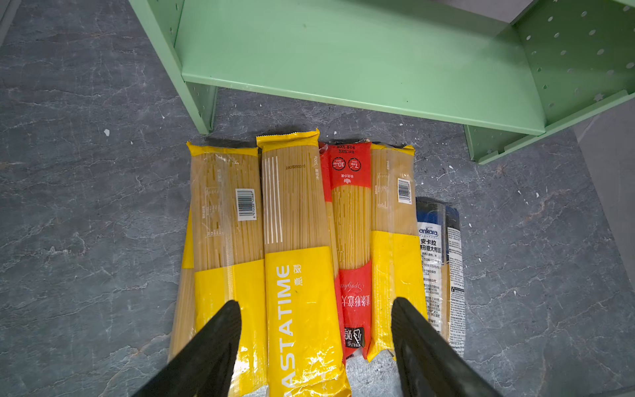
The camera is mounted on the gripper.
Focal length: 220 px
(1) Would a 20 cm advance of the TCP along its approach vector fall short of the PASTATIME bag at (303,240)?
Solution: no
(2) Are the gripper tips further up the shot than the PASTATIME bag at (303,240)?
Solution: No.
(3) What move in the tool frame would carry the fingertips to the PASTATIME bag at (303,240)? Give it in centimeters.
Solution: Measured from the fingertips in gripper coordinates, the PASTATIME bag at (303,240) lies 1.7 cm left, 8.6 cm down and 15.6 cm forward.
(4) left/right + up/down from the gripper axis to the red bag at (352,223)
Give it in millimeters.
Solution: The alignment correction needed for the red bag at (352,223) in the tool frame is 51 mm right and 92 mm down.
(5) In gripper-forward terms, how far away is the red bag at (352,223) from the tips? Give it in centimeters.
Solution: Only counting the approach direction, the red bag at (352,223) is forward of the fingertip plane by 20.0 cm.
